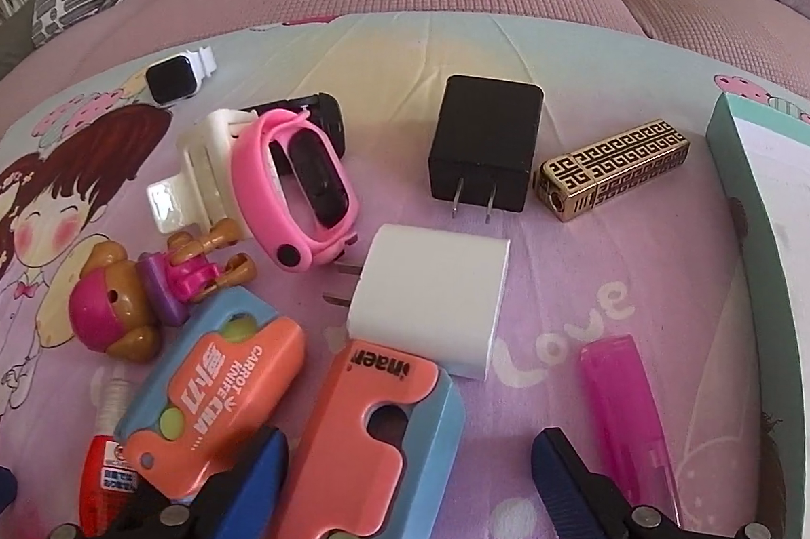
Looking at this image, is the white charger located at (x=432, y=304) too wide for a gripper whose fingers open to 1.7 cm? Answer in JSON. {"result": true}
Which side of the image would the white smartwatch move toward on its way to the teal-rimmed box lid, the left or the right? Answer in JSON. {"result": "right"}
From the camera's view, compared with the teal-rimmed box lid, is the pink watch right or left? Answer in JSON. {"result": "left"}
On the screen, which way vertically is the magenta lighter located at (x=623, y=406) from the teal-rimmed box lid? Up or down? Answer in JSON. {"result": "down"}
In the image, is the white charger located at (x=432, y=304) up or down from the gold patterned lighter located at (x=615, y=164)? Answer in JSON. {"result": "down"}
